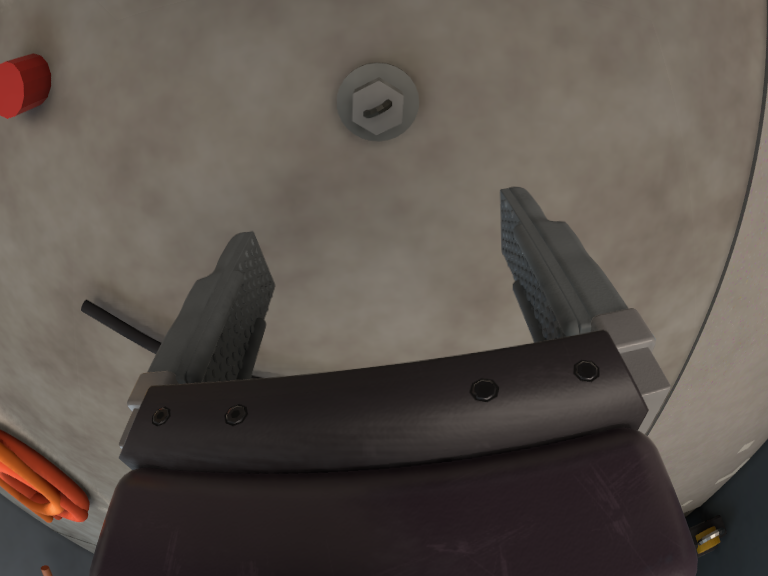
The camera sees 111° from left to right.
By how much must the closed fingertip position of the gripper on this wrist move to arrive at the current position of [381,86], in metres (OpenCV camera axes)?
(0.000, -0.159, 0.166)

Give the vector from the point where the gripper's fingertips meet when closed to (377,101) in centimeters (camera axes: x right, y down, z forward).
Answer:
(-0.4, -14.8, 17.5)

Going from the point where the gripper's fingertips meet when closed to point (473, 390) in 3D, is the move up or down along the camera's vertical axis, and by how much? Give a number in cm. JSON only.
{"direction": "down", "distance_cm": 3.5}

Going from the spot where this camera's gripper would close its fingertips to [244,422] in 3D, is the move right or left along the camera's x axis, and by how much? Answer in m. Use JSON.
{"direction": "left", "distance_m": 0.023}

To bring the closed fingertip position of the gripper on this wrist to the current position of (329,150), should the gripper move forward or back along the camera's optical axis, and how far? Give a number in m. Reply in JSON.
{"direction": "forward", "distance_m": 0.238}

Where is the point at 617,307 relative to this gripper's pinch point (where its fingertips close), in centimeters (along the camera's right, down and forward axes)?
(5.6, 2.3, -7.2)

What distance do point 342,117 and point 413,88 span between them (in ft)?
0.245

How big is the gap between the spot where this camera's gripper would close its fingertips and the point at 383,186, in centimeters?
27.9

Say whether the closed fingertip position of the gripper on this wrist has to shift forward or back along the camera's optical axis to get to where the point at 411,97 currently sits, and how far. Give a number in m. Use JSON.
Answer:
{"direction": "forward", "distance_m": 0.198}

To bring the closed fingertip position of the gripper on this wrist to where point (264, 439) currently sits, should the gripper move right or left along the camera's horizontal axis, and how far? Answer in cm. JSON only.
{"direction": "left", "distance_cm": 1.8}

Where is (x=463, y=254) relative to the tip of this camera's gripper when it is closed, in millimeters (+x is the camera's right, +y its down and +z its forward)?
(98, -21, 317)

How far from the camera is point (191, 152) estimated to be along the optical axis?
15.08 inches

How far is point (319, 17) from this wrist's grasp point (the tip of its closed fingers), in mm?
285

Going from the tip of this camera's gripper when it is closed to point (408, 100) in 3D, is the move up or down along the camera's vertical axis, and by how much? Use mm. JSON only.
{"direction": "up", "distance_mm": 162}

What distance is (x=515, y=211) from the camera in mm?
124

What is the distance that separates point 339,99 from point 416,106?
0.245ft

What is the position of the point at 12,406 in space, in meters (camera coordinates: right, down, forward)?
(-1.072, 0.342, 0.747)

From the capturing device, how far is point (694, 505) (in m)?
1.345

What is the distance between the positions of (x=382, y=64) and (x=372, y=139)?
77 millimetres

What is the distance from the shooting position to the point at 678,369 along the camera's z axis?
63.2cm
